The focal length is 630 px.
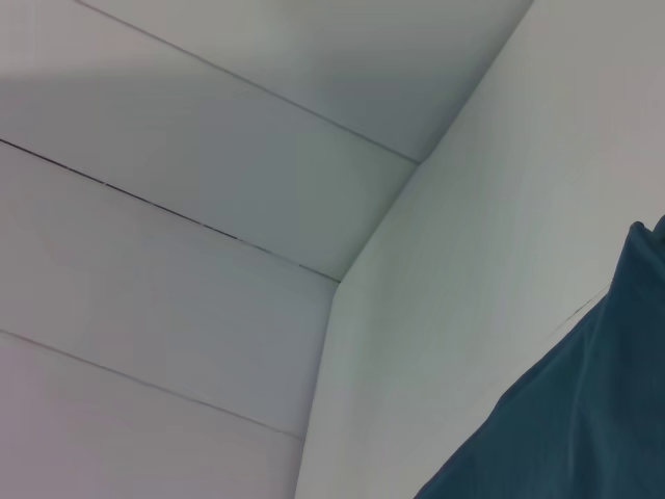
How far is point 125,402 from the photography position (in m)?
1.067

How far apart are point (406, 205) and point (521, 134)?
39.1cm

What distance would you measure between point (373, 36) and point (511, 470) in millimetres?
738

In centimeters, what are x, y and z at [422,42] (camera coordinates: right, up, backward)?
(13.3, 33.6, -101.5)

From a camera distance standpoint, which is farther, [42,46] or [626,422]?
[42,46]

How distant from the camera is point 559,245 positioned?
0.572 m

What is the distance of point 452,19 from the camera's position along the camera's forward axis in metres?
0.982

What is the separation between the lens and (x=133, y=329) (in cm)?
115.7

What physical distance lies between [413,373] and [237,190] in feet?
2.124

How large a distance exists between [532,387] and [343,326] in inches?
28.41

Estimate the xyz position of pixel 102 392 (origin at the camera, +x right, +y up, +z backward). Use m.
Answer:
(-0.396, -0.236, -1.064)

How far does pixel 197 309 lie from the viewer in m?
1.237

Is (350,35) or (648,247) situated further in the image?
(350,35)

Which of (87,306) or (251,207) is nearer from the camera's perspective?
(87,306)

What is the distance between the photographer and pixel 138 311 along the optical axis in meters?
1.184

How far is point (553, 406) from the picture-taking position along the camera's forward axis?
0.482 meters

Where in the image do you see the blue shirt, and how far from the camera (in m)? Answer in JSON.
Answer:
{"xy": [582, 417], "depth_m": 0.443}

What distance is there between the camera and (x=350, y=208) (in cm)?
127.2

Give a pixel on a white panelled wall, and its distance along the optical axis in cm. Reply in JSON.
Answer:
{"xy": [209, 208], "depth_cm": 132.6}
